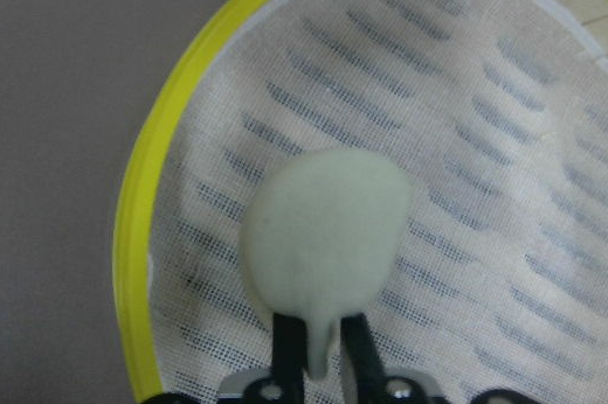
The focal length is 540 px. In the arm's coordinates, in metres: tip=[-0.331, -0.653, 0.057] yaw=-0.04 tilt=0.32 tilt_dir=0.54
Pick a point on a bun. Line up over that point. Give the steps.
Bun: pixel (329, 231)
Spot straight below the gripper: (319, 346)
Error right in the image ≈ 0.004 m
Error up in the image ≈ 0.034 m
Image right, in the arm's axes = (cos(yaw), sin(yaw)) = (cos(-0.04), sin(-0.04)) = (0.999, -0.040)
Image up, in the arm's axes = (-sin(yaw), cos(yaw)) = (0.040, 0.999)
Move = error right × image right + error up × image up = 0.004 × (0.999, -0.040) + 0.034 × (0.040, 0.999) = (0.005, 0.034) m
Target = tip + move = (-0.331, -0.653) + (0.005, 0.034) = (-0.326, -0.619) m
Distance to move = √(0.005² + 0.034²) = 0.034 m
Lined up already (within 0.02 m)? 0.034 ≥ 0.02, so no
